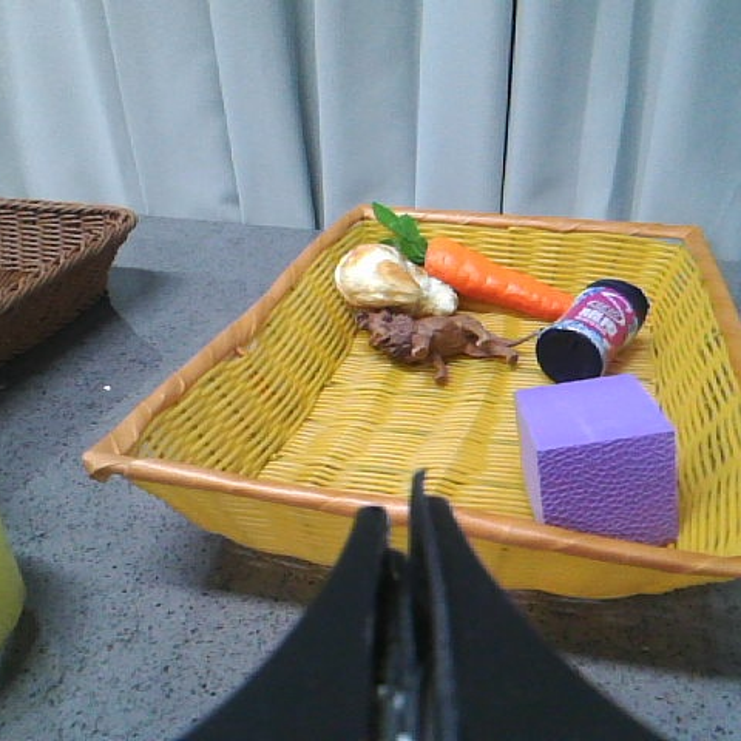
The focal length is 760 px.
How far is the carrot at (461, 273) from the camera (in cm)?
62.7
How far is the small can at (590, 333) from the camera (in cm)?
52.9
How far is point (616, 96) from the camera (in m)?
0.674
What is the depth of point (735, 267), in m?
0.705
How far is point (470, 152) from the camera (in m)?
0.721
